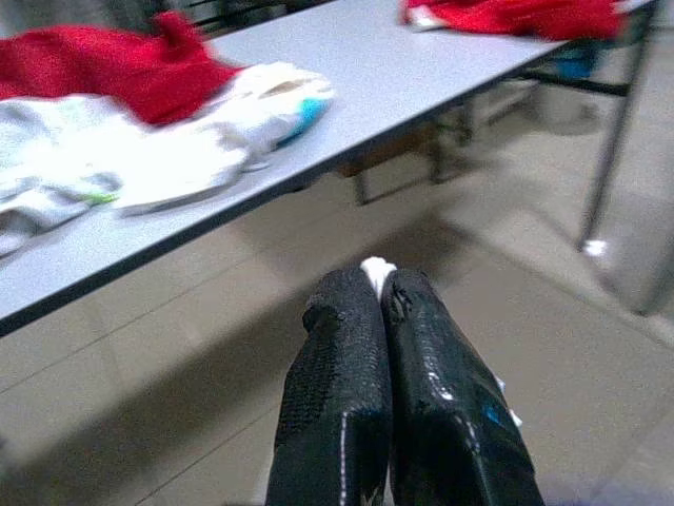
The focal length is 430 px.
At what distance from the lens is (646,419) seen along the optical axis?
0.936 metres

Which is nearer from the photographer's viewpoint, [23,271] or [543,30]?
[23,271]

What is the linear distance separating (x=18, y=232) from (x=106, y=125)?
15.7 centimetres

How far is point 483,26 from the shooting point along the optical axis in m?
0.734

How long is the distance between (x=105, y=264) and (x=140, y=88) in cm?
23.6

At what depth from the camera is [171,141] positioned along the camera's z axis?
45.4 cm

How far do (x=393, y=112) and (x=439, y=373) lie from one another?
51.7cm

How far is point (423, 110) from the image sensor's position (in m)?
0.528

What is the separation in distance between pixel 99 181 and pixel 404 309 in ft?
1.530

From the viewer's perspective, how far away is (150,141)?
0.468 m

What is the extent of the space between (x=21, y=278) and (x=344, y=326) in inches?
16.05

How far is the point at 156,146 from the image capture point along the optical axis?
45.5 centimetres

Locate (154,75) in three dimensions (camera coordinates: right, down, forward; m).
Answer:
(-0.216, -0.208, 0.487)

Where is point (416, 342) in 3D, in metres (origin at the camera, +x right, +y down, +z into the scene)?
(0.012, 0.013, 0.065)

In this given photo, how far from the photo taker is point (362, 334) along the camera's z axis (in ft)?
0.222

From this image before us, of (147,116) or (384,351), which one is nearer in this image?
(384,351)

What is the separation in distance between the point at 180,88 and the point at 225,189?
0.553 ft

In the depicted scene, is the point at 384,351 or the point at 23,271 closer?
the point at 384,351

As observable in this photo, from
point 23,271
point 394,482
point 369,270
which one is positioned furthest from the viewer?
point 23,271

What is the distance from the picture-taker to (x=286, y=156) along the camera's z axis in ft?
1.549

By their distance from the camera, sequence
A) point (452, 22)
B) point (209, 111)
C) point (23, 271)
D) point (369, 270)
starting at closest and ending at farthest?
point (369, 270)
point (23, 271)
point (209, 111)
point (452, 22)

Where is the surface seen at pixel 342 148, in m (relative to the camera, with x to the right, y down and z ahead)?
(0.002, -0.120, 0.475)

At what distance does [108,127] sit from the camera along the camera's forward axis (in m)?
0.492
